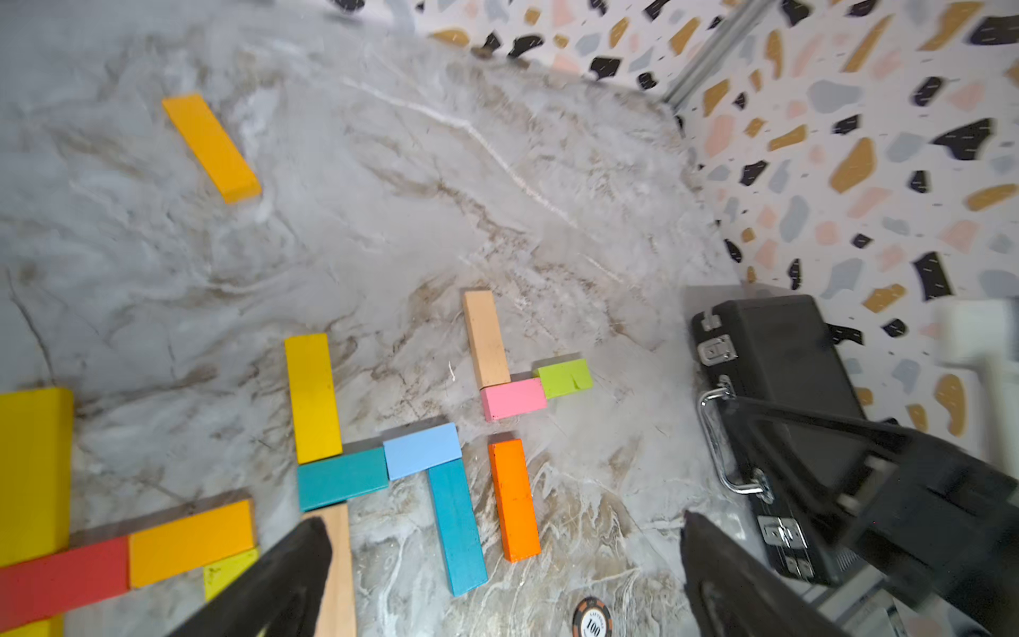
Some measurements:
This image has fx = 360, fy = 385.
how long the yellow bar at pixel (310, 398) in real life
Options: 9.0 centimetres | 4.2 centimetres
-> 9.0 centimetres
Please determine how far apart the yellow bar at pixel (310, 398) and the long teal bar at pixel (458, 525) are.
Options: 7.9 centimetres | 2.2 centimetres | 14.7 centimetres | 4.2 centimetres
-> 14.7 centimetres
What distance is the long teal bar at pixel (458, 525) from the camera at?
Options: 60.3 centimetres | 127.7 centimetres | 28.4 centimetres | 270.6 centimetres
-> 28.4 centimetres
